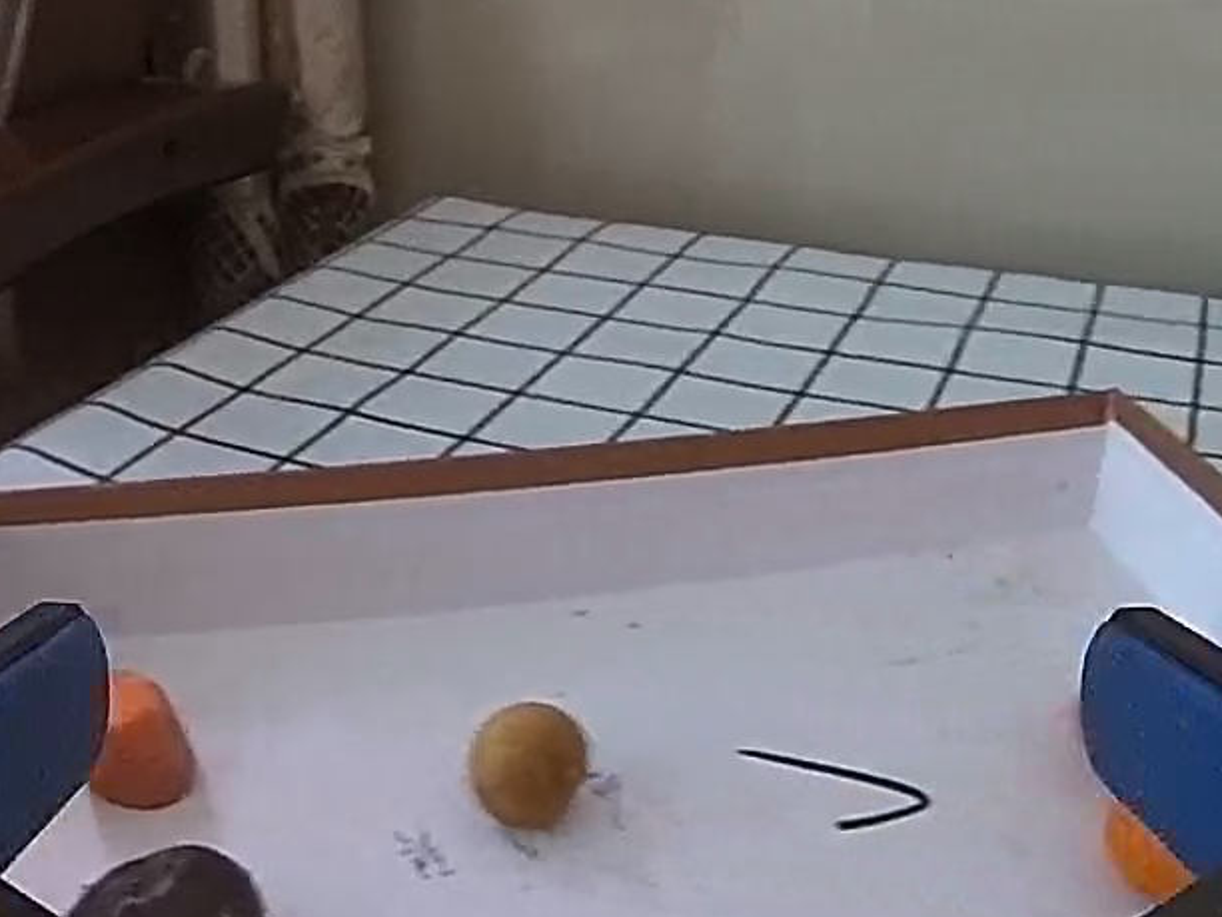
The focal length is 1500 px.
If objects in the photo were listed from top to bottom, which of the small yellow-brown fruit seen at <532, 766> or the dark wrinkled fruit seen at <170, 904> would come earlier?
Answer: the small yellow-brown fruit
Someone behind the camera has a finger on the dark wrinkled fruit seen at <170, 904>. Should I tell them to slide it left or right to reach the small yellow-brown fruit seen at <532, 766>?
Answer: right
Which way should the dark wrinkled fruit seen at <170, 904> slide to reach the farther side edge of the photo, left or right?
Answer: right
